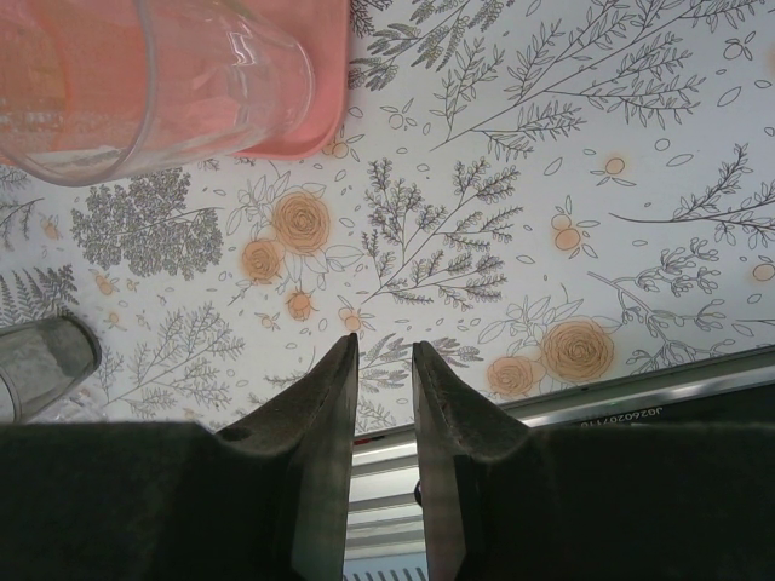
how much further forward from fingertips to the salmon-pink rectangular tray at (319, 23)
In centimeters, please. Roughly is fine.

19

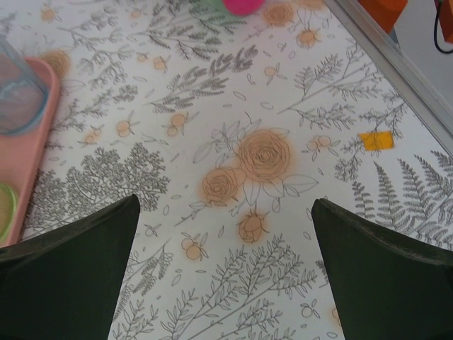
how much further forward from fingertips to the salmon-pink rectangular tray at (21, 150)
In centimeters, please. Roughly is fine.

8

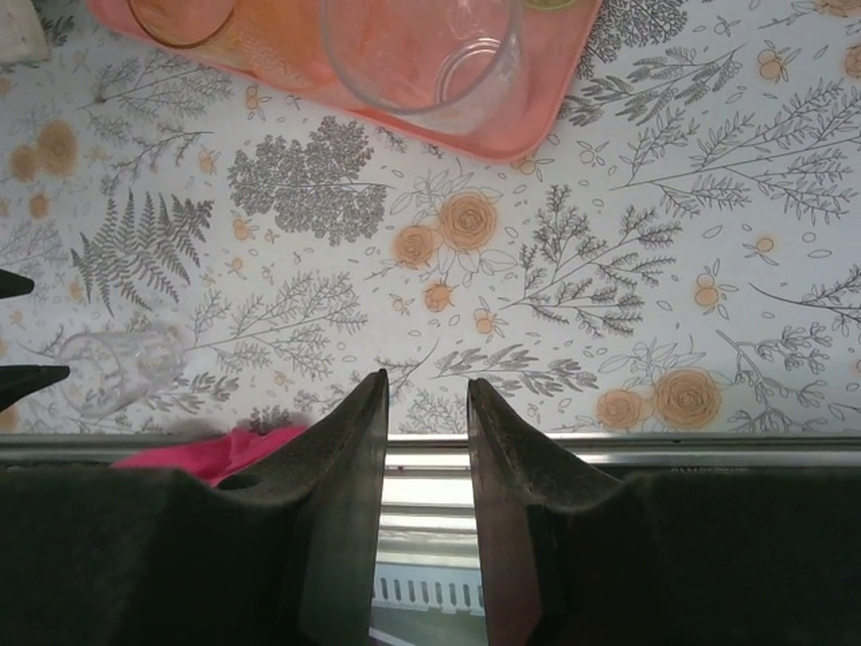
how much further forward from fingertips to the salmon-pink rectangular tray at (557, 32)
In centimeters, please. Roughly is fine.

26

